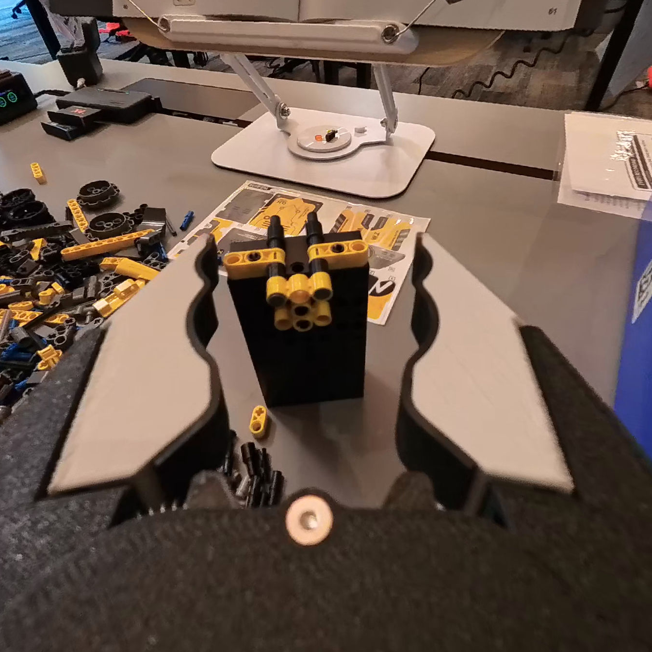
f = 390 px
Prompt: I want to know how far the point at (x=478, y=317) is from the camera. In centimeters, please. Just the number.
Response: 9.5

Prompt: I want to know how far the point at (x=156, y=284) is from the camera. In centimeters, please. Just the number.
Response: 10.3

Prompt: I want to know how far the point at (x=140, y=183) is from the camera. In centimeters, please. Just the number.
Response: 39.5

